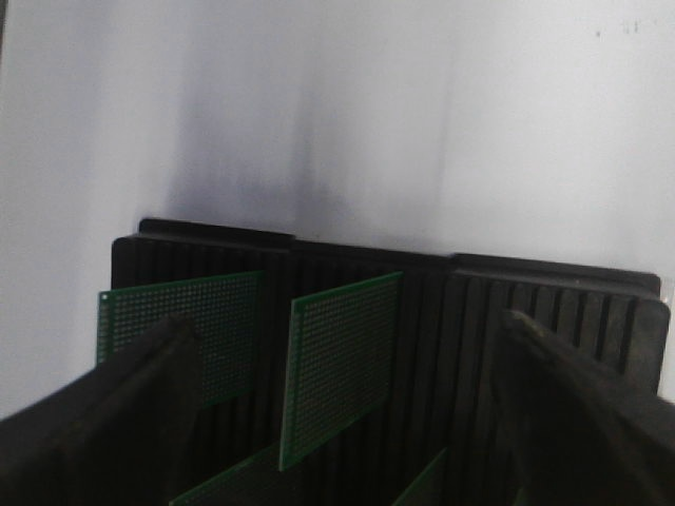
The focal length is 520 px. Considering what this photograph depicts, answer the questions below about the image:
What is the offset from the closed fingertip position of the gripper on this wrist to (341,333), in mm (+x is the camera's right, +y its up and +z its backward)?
(1, -6, -80)

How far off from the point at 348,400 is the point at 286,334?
0.050 meters

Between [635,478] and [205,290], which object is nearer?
[635,478]

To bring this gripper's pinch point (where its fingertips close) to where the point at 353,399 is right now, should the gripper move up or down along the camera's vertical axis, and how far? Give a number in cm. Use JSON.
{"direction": "down", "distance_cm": 3.4}

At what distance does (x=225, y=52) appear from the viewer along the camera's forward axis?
29.0cm

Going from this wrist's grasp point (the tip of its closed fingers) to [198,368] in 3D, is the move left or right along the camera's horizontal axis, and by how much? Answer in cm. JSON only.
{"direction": "left", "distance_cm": 3.1}

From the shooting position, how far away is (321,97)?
28.0 cm

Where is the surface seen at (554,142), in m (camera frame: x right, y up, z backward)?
(0.107, 0.044, -0.259)

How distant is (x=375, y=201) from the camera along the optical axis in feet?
0.896

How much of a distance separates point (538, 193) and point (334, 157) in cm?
10.5

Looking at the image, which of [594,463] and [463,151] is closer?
[594,463]

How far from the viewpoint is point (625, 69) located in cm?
25.4

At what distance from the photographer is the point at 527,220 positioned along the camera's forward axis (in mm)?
259

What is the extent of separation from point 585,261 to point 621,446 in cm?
20.2

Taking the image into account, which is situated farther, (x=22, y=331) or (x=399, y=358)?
(x=22, y=331)

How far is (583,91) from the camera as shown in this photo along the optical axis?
0.842 ft

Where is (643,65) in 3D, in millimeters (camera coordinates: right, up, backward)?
(147, 80, -252)

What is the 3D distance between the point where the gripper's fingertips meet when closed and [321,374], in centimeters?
7.3

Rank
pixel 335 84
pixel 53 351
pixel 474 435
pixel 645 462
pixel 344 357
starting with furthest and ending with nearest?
pixel 53 351, pixel 335 84, pixel 474 435, pixel 344 357, pixel 645 462

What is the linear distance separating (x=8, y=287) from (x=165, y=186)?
0.112 metres

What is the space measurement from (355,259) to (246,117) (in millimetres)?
105

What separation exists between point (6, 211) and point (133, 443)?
27.7 cm

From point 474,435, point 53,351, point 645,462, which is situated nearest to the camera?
point 645,462

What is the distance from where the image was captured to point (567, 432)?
8.3 cm

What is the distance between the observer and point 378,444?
23.7cm

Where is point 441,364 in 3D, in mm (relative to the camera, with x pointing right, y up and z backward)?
(45, -58, -229)

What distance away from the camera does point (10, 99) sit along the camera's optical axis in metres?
0.308
